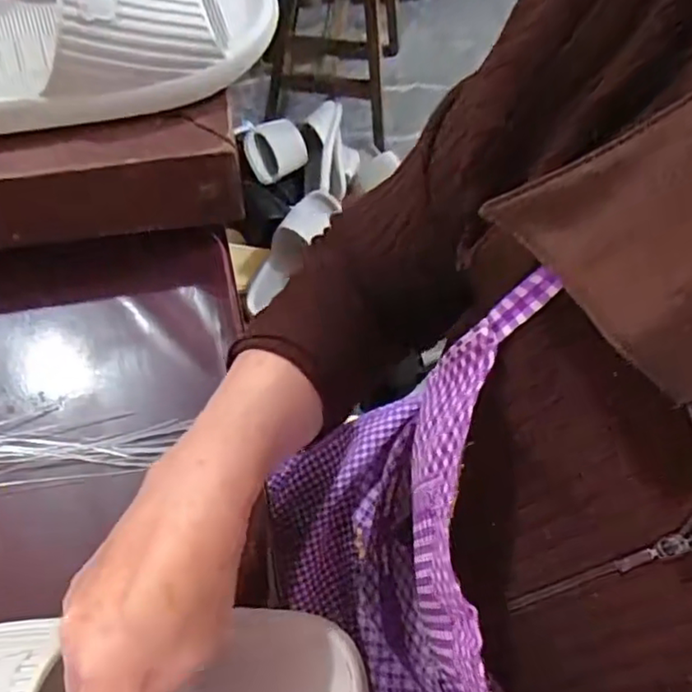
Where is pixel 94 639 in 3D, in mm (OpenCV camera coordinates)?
(-104, 121, 236)

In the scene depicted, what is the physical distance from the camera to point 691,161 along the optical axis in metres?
0.178

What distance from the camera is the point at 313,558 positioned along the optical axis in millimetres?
531

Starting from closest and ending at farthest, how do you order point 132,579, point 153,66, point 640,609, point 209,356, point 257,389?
point 640,609
point 132,579
point 257,389
point 153,66
point 209,356

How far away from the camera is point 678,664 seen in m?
0.201

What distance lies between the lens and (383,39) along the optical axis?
180.6 centimetres

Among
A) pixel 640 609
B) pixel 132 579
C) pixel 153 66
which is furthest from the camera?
pixel 153 66

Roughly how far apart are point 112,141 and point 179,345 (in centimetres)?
13.6

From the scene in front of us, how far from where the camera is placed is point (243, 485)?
280mm

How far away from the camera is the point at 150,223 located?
18.08 inches

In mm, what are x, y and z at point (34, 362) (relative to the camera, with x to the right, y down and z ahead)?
(-224, 15, 445)

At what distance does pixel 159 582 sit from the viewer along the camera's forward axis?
24.7 cm

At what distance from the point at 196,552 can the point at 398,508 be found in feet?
0.774

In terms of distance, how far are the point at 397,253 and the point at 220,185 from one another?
0.142 m

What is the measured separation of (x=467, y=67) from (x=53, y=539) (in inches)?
74.56

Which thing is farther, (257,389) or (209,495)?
(257,389)

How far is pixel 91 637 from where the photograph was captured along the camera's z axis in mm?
236

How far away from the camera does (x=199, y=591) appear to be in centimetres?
25.2

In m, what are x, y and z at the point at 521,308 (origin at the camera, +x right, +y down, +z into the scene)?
(0.062, -0.011, 0.234)

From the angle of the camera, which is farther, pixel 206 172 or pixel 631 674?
pixel 206 172

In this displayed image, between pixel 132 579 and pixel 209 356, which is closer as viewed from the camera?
pixel 132 579

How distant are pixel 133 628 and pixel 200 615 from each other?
0.028 m
